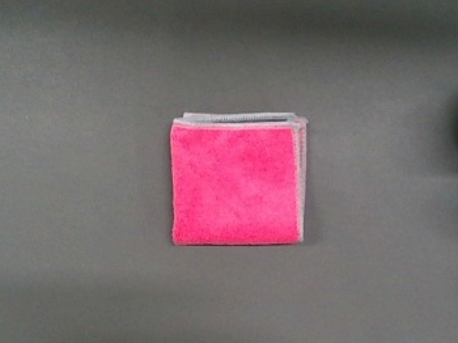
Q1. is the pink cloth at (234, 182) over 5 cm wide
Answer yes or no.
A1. yes

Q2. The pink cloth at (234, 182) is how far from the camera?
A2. around 46.2 cm

